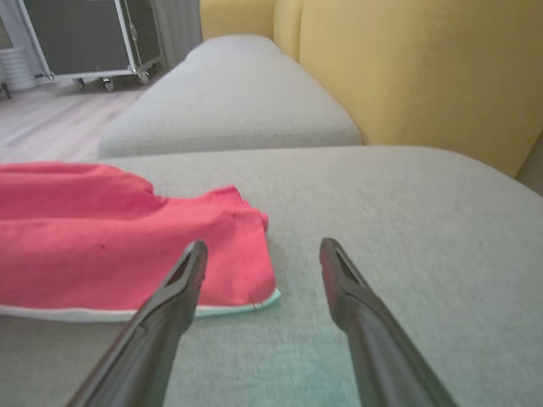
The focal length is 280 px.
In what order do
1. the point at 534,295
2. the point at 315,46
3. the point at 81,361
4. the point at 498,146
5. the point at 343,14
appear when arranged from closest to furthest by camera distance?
the point at 81,361 < the point at 534,295 < the point at 498,146 < the point at 343,14 < the point at 315,46

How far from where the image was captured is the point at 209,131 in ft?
1.82

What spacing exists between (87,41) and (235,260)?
2.71 meters

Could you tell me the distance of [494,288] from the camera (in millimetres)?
185

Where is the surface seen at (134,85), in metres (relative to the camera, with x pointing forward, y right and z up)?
(2.536, -1.233, 1.068)

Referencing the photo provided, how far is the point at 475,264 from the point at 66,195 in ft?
1.00

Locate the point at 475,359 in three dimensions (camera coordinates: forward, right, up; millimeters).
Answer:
(144, 110, -84)

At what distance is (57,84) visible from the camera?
105.20 inches

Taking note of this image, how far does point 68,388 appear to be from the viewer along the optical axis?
12.4 centimetres

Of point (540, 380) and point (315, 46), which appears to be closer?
point (540, 380)

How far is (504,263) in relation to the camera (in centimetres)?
20.6

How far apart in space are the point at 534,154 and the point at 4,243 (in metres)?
0.80

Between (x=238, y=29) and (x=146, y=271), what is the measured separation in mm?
2685

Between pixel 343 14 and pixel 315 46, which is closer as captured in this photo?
pixel 343 14

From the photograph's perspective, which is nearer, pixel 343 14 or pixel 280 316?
pixel 280 316

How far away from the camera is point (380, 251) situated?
20.9 centimetres

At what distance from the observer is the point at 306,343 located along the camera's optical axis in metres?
0.15

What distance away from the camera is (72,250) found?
0.495 feet

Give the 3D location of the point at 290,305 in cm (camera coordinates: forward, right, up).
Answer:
(16.7, 1.2, -6.3)

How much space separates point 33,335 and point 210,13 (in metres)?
2.76

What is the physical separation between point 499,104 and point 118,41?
2515 millimetres

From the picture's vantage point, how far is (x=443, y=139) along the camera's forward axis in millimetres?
528

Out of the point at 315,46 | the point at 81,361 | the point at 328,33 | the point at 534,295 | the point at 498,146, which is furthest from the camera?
the point at 315,46
